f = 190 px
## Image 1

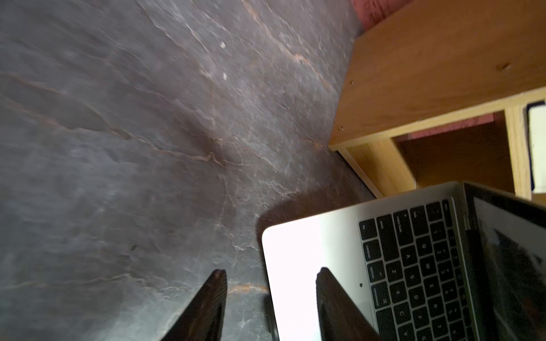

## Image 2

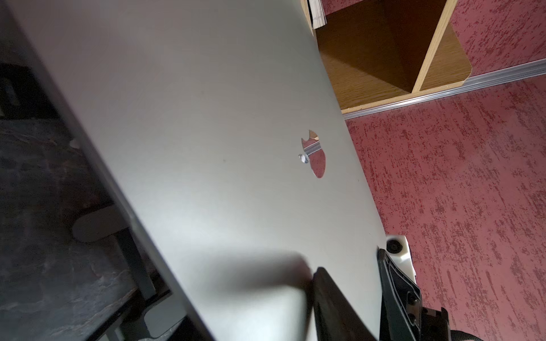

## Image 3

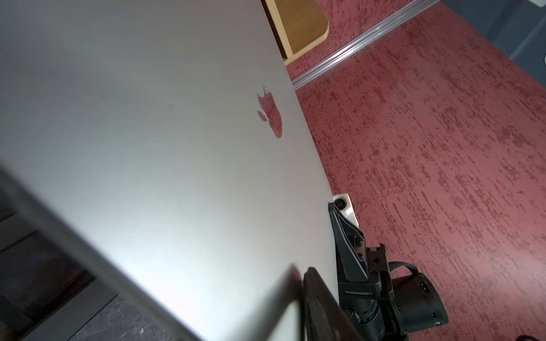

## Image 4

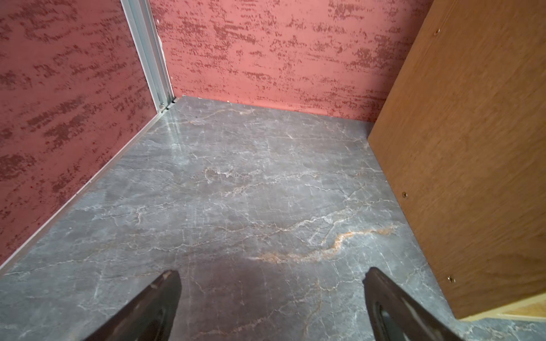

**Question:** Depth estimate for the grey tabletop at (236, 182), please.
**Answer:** 26.5 centimeters

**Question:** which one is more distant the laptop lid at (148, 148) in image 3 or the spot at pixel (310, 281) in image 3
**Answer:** the spot at pixel (310, 281) in image 3

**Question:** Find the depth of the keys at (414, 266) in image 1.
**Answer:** 18.7 centimeters

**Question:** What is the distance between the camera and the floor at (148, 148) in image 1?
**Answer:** 13.0 centimeters

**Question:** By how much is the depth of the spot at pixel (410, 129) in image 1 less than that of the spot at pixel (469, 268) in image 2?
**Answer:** 34.4 centimeters

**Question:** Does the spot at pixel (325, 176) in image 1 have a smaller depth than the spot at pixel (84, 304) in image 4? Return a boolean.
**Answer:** false

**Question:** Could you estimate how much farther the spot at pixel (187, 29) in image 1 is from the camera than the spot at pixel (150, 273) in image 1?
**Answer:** 3.9 centimeters

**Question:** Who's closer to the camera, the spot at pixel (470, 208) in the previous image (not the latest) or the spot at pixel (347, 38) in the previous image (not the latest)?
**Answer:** the spot at pixel (470, 208) in the previous image (not the latest)

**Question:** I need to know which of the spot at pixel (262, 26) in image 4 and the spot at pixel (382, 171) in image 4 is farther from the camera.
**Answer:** the spot at pixel (262, 26) in image 4

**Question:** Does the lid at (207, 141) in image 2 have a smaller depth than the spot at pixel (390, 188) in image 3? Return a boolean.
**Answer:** true

